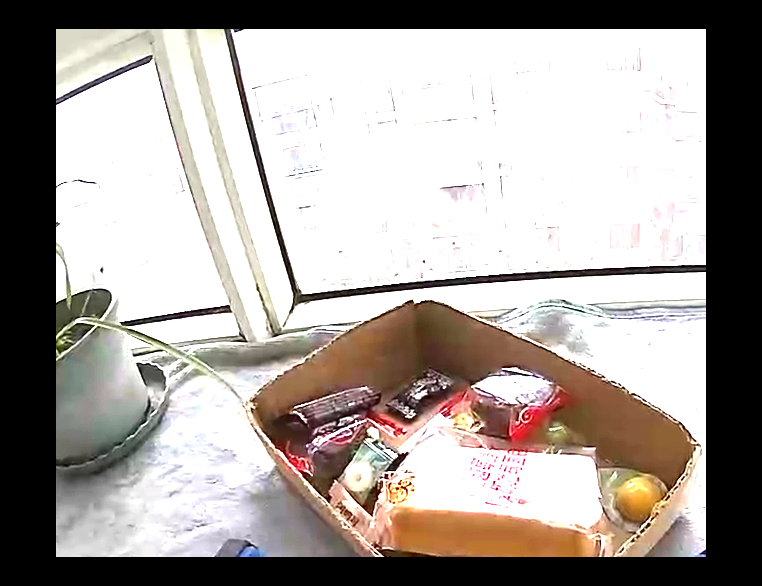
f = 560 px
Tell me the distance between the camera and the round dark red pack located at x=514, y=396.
13.2 inches
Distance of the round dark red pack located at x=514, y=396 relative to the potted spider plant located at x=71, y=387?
13.9 inches
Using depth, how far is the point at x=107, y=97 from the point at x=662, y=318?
22.9 inches
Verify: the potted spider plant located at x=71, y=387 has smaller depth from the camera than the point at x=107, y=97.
yes
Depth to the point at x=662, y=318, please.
18.2 inches
